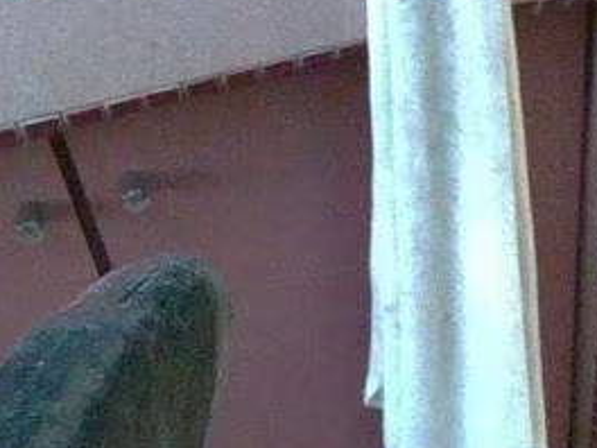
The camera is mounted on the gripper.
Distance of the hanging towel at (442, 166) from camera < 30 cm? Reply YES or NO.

NO

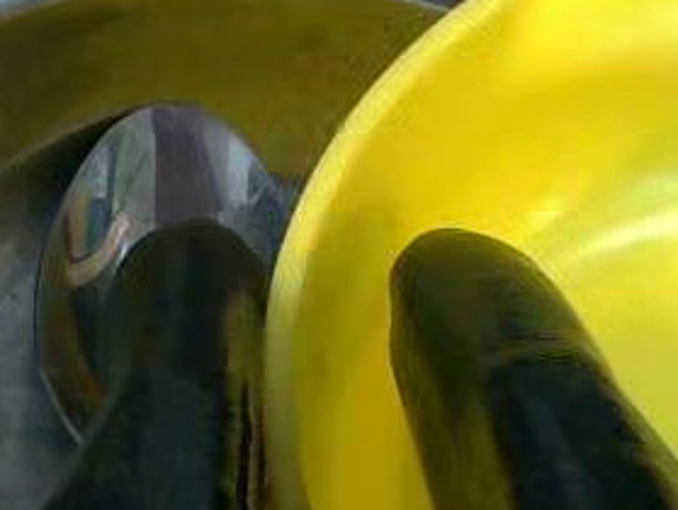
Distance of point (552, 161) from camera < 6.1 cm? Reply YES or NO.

NO

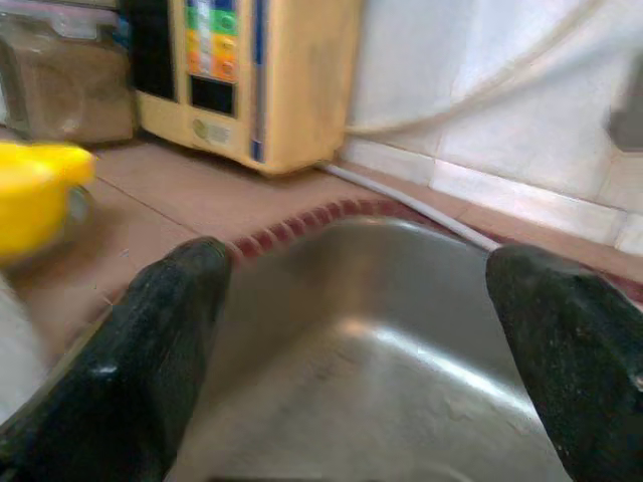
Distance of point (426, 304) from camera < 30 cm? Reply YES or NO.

NO

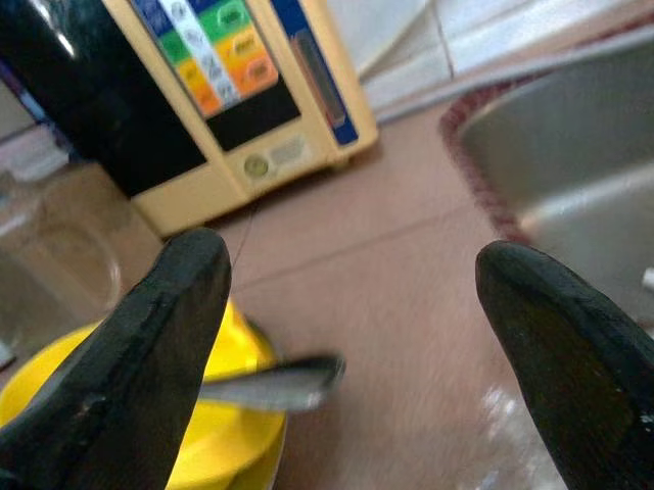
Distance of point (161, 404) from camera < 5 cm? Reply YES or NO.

NO

